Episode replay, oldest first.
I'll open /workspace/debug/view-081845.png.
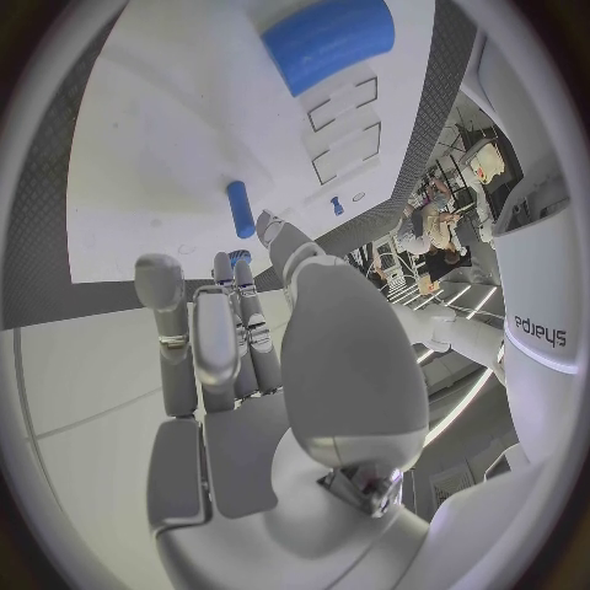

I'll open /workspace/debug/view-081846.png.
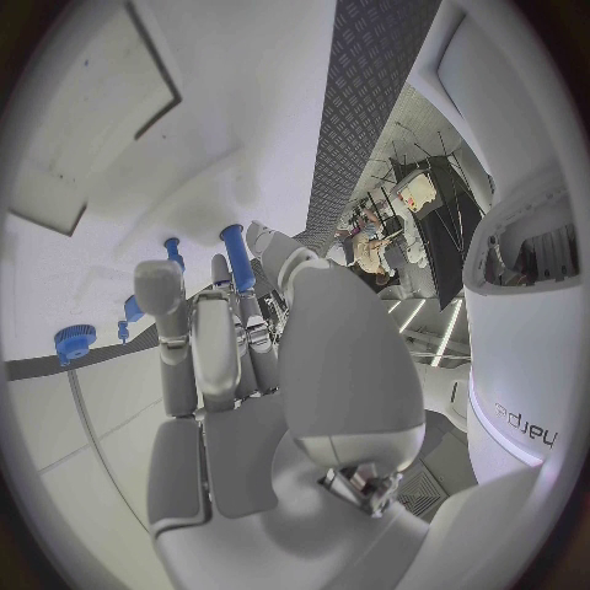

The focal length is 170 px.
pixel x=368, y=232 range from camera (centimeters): 197
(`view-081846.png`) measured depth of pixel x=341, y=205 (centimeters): 22
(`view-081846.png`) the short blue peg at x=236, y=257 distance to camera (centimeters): 12
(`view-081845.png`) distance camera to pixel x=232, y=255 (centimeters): 25
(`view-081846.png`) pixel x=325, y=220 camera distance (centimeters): 24
